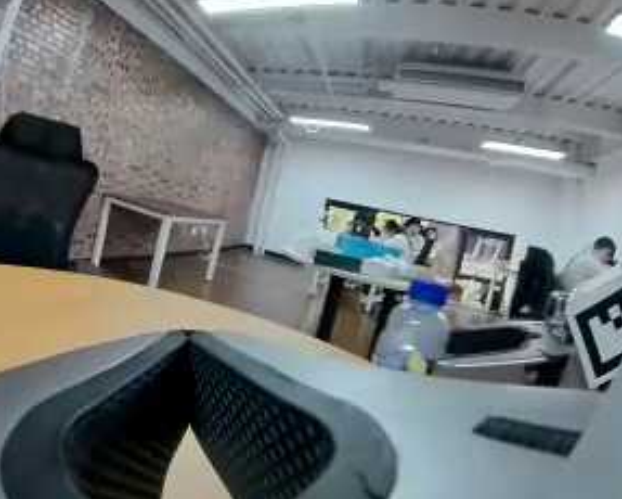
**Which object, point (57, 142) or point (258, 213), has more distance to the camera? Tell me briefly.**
That would be point (258, 213).

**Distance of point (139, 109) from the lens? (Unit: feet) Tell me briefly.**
8.5 feet, roughly.

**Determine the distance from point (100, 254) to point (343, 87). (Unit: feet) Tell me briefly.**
roughly 11.8 feet

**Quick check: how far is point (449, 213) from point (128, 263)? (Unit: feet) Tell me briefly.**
roughly 15.5 feet

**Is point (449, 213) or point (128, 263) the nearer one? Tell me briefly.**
The nearer one is point (128, 263).

